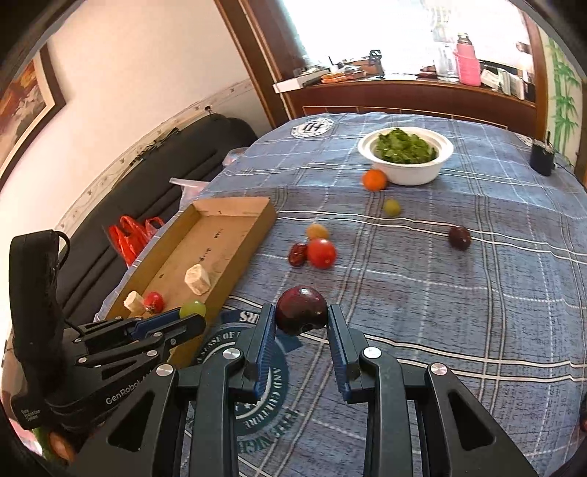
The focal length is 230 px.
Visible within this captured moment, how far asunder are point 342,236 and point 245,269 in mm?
130

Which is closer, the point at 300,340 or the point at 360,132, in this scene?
the point at 300,340

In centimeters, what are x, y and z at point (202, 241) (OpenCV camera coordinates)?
(-16.7, -1.8, 36.5)

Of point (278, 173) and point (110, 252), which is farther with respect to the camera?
point (110, 252)

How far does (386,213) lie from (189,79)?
1585 mm

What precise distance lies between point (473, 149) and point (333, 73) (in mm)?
751

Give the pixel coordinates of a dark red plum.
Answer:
[302, 315]

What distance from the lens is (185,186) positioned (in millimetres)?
963

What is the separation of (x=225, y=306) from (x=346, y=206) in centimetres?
20.9

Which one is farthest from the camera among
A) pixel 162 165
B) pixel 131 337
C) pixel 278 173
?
pixel 162 165

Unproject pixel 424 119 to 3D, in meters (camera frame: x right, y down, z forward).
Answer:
(0.306, -0.325, 0.421)

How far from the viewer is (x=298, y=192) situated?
0.359 meters

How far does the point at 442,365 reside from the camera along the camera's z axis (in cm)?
6.5

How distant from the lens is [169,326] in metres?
0.145

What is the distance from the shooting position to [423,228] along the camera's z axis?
243 mm

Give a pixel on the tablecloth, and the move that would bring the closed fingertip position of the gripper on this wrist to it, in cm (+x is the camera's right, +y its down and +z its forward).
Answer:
[439,292], offset (13.5, 0.3, 5.8)

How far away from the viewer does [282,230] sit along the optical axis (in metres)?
0.320

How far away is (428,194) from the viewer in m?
0.270

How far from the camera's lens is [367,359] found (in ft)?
0.247
